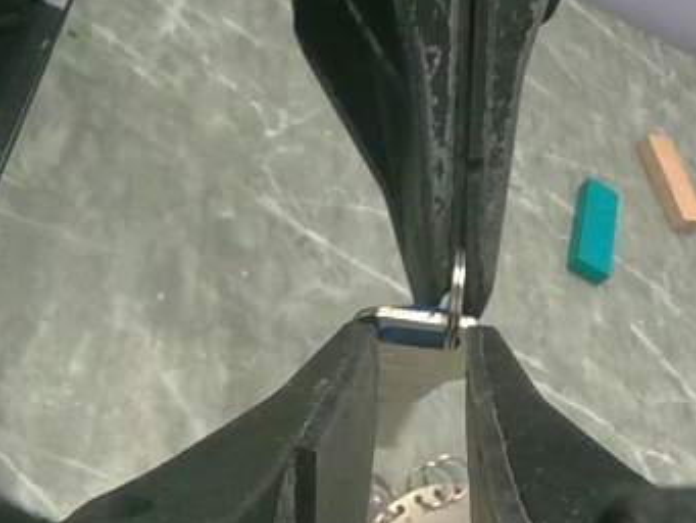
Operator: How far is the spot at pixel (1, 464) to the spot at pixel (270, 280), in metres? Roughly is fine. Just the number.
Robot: 0.15
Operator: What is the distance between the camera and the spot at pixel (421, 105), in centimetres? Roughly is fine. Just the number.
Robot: 14
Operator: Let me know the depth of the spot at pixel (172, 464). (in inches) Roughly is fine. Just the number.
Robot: 4
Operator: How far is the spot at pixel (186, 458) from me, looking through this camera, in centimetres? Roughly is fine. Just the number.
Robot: 9
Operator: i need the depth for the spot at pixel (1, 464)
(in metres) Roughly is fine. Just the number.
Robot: 0.36
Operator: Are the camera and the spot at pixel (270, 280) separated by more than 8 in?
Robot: Yes
